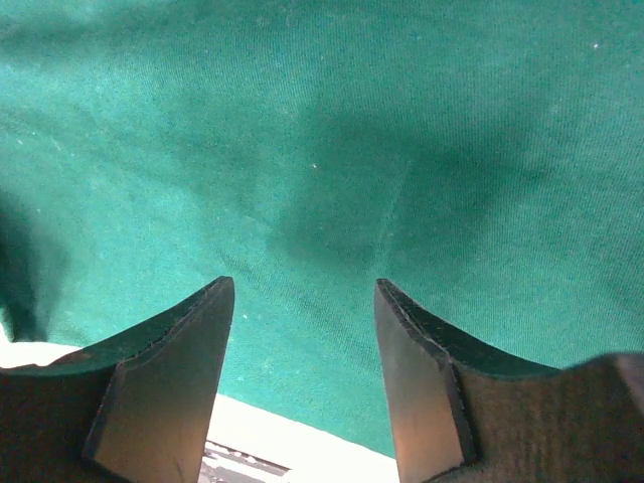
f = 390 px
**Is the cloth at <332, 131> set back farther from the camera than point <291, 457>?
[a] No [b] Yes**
[a]

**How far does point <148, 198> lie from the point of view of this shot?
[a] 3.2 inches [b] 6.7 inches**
[b]

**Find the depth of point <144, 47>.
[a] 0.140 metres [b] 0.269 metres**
[a]

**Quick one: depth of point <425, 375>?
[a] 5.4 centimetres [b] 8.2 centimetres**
[b]

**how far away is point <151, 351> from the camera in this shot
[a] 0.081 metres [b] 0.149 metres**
[a]

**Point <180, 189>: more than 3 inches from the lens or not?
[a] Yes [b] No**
[a]

